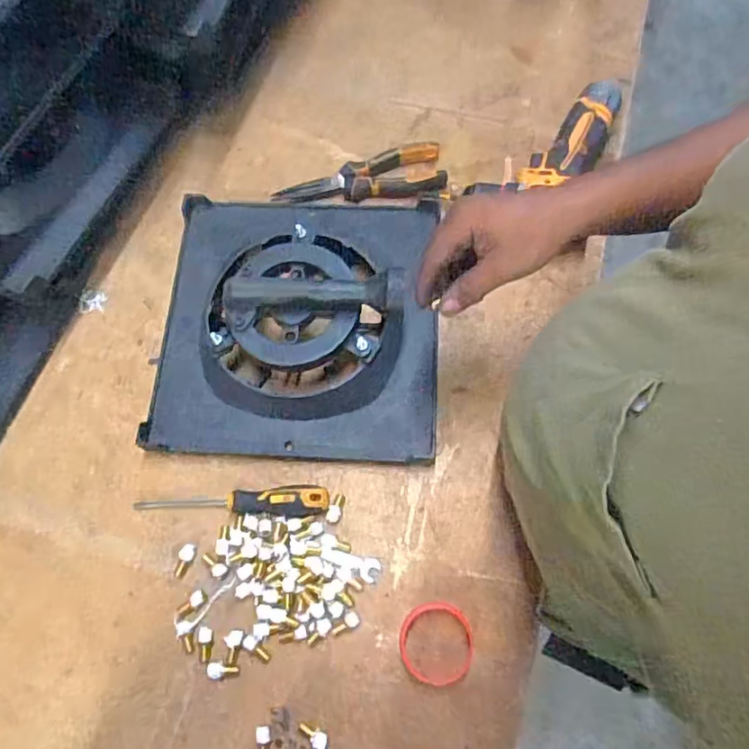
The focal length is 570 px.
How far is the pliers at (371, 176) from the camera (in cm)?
69.0
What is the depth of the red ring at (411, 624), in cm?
52.6
